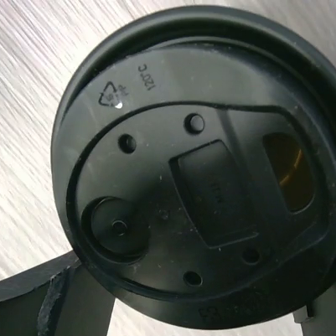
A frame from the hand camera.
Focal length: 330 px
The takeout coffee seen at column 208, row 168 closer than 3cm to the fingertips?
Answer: No
